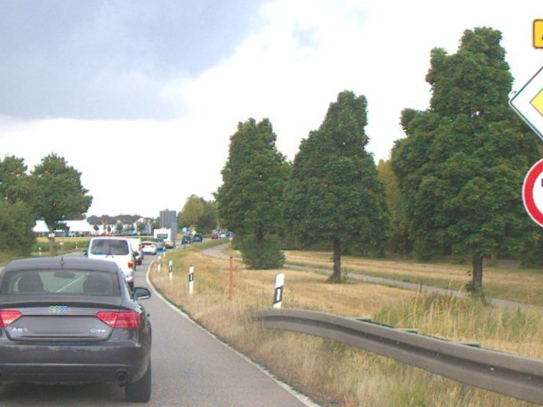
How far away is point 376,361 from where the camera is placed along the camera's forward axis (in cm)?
1422

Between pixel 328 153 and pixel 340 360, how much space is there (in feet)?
180

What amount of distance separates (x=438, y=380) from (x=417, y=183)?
1496 inches

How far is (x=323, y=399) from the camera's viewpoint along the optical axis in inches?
491

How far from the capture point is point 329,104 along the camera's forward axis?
231 feet

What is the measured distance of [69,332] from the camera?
11.1 metres

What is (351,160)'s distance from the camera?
69.0 metres

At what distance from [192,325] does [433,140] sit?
2541 centimetres

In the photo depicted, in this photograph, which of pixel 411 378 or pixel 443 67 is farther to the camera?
pixel 443 67

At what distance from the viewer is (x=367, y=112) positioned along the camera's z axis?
7032cm

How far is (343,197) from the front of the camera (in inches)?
2698

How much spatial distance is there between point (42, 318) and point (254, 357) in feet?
22.5

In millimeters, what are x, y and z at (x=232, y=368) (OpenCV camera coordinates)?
(-508, 2009, 15669)

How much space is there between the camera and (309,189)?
225 feet

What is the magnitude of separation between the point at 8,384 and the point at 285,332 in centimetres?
768

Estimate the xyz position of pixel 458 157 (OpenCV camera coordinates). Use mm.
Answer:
(7076, -1659, 48246)

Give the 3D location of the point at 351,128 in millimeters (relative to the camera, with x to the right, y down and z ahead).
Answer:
(4374, -3961, 69285)

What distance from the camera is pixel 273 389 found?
1343 cm

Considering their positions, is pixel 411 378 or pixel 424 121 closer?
pixel 411 378

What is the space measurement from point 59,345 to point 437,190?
38.2 m
